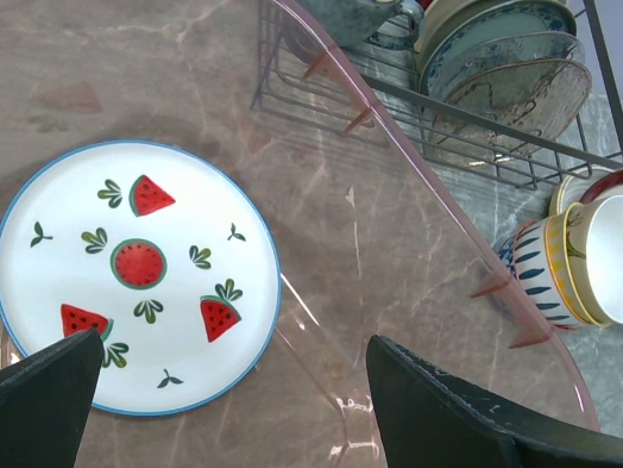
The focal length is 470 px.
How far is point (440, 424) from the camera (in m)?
0.091
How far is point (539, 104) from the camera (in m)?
0.473
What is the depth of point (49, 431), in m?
0.114
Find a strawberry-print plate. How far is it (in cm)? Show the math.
Location: (131, 243)
Edge pixels: (21, 190), (257, 359)
Size in the image = √((257 - 21)² + (359 - 190)²) = 290 px
Actual size ≈ 20.9 cm
Depth = focal length × actual size / size in the image = 470 × 20.9 / 290 = 33.9 cm
